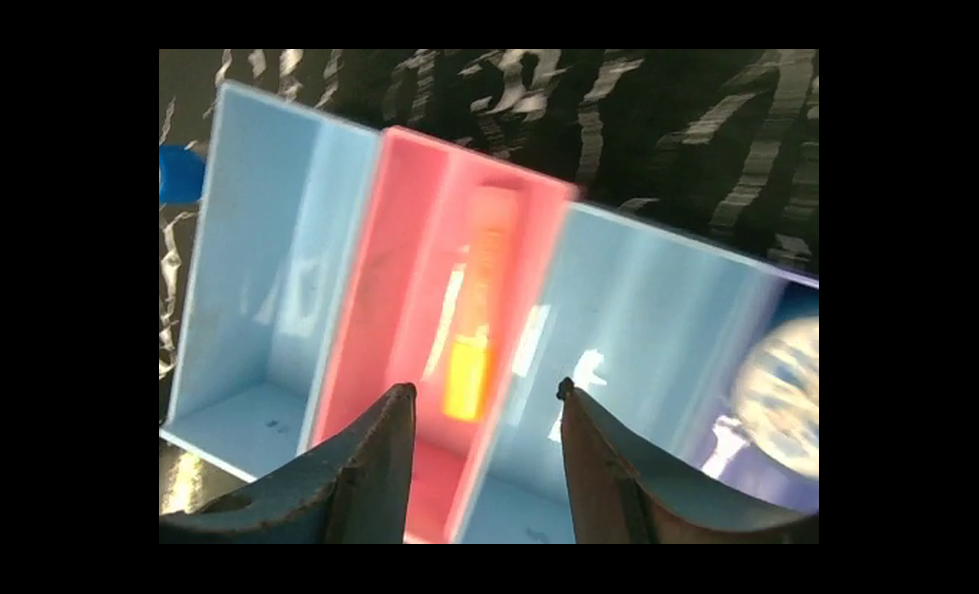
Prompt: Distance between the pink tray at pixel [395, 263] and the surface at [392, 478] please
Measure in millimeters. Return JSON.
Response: {"value_mm": 162}

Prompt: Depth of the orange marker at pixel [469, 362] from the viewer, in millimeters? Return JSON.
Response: {"value_mm": 280}

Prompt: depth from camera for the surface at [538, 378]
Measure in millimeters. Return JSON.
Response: {"value_mm": 291}

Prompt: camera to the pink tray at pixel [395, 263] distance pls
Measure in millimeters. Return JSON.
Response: {"value_mm": 265}

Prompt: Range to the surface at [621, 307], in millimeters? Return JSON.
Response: {"value_mm": 275}

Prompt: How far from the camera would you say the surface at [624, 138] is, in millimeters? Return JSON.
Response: {"value_mm": 264}

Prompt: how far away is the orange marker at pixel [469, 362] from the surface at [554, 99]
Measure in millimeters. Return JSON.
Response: {"value_mm": 132}

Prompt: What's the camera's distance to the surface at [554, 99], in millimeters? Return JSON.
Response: {"value_mm": 269}

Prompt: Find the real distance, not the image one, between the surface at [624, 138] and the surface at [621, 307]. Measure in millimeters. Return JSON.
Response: {"value_mm": 80}

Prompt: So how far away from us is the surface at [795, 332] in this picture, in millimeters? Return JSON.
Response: {"value_mm": 191}

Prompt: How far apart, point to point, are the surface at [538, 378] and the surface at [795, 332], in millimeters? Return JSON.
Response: {"value_mm": 131}

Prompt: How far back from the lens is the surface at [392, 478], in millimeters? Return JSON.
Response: {"value_mm": 113}

